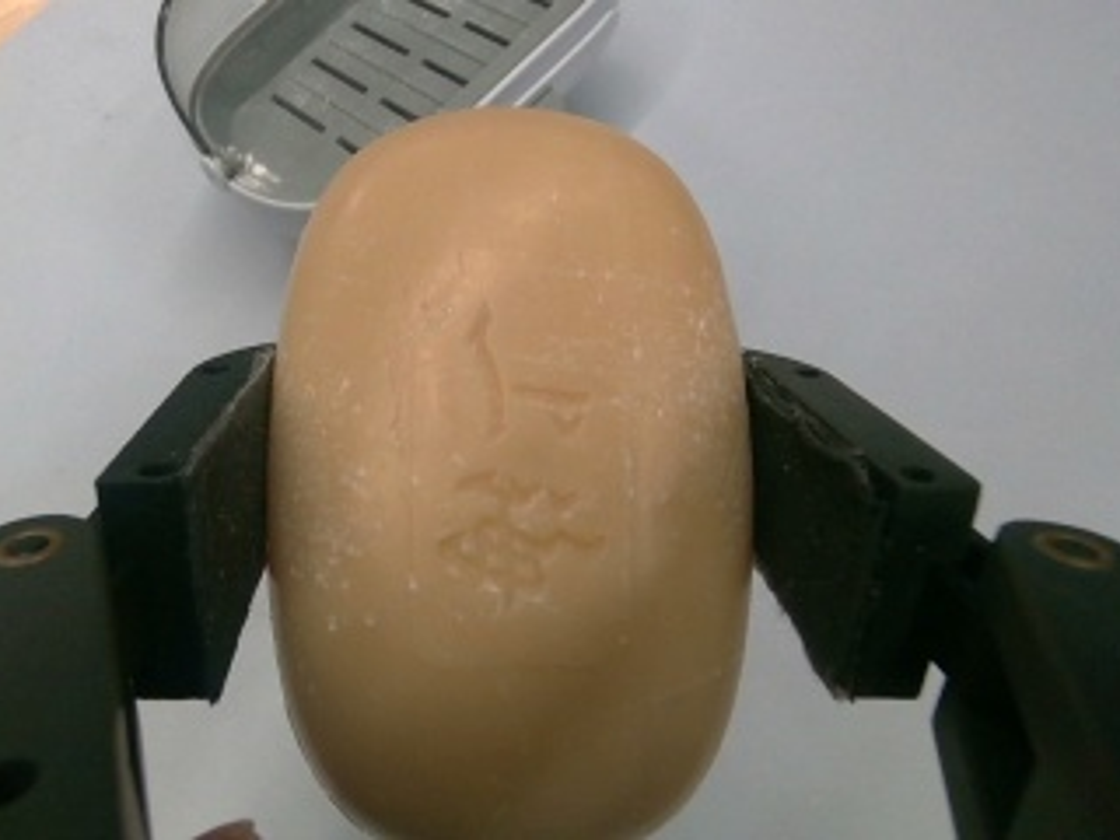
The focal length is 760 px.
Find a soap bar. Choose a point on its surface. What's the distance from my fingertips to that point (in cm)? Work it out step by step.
Where the fingertips would meet: pixel (488, 387), depth: about 10.8 cm
Soap bar: pixel (509, 425), depth: about 7.6 cm
Forward = object depth - fingertip depth = 7.6 - 10.8 = -3.2 cm
Right of the fingertips: about 0.1 cm
Down from the fingertips: about 0.5 cm
Distance = sqrt(forward^2 + right^2 + down^2) = sqrt((-3.2)^2 + 0.1^2 + 0.5^2) = 3.2 cm
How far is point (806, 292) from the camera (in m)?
0.220
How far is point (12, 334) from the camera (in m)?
0.235
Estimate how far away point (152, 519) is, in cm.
7.0
